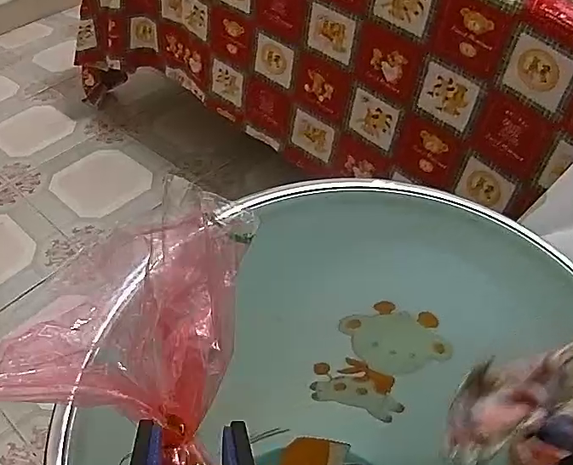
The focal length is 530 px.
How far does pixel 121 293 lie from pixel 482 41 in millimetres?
606

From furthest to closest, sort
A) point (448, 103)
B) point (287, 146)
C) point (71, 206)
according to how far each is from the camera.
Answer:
point (71, 206) > point (287, 146) > point (448, 103)

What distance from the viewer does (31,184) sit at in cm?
105.7

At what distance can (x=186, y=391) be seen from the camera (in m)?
0.12

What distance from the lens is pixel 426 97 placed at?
691 mm

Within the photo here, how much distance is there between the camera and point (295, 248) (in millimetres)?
222

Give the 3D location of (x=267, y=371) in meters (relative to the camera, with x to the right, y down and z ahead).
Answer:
(-0.009, 0.074, 0.276)

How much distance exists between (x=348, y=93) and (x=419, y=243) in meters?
0.59

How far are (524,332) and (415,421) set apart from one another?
0.366 ft

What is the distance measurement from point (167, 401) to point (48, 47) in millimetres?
1709

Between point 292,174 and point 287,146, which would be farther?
point 292,174

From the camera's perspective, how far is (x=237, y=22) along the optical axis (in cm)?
84.5

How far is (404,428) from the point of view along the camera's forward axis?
31.3cm

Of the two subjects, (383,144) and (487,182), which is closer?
(487,182)

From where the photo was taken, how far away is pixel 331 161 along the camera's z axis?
878mm

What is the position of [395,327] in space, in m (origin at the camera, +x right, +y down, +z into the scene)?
(0.058, 0.048, 0.267)

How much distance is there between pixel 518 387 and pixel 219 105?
0.91 metres

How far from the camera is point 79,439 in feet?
0.44

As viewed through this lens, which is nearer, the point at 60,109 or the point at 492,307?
the point at 492,307

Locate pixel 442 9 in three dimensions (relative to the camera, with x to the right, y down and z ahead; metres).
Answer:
(0.204, -0.283, 0.604)

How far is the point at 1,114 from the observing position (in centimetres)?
124.0

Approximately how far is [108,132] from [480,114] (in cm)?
87.7

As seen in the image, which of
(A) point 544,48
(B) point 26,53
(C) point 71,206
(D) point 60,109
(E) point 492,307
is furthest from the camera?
(B) point 26,53
